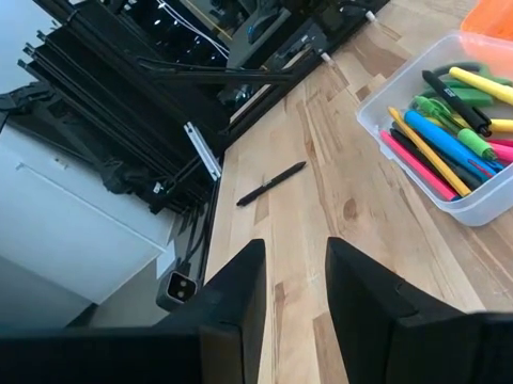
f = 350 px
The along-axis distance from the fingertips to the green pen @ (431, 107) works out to 0.245 metres.
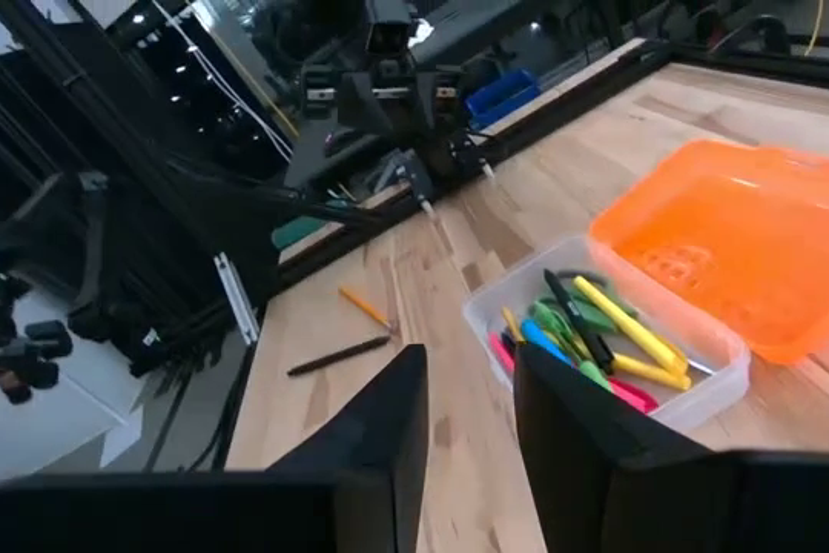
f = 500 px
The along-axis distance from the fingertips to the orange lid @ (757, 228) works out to 0.276 metres.
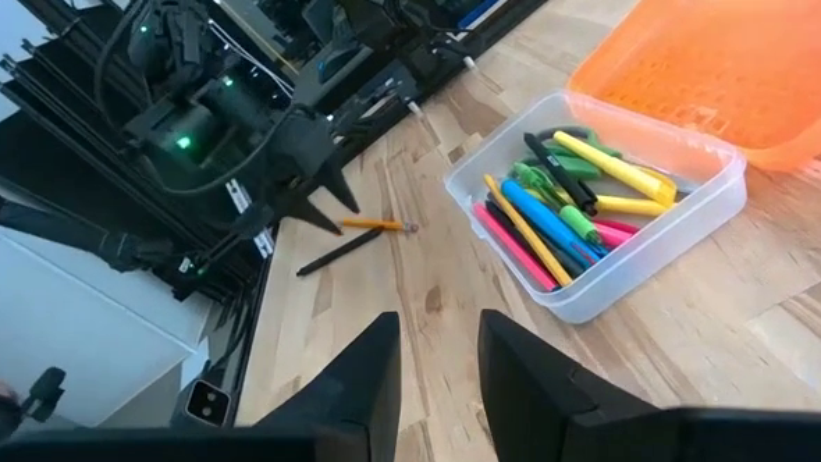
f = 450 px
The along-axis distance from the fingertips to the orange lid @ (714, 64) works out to 0.260 metres.
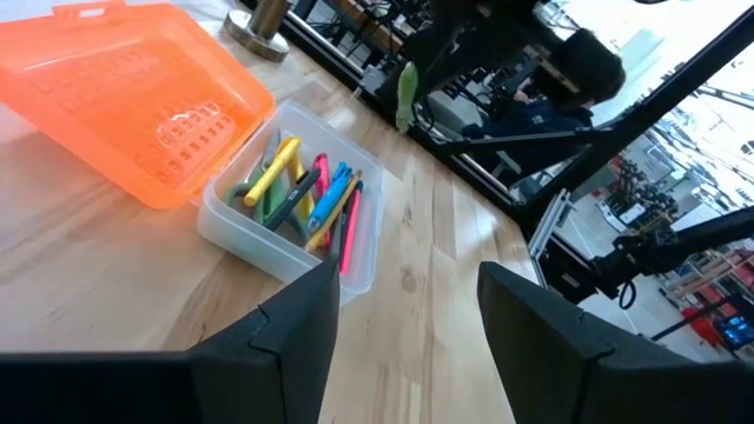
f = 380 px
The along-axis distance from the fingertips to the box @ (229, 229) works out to 0.128 metres.
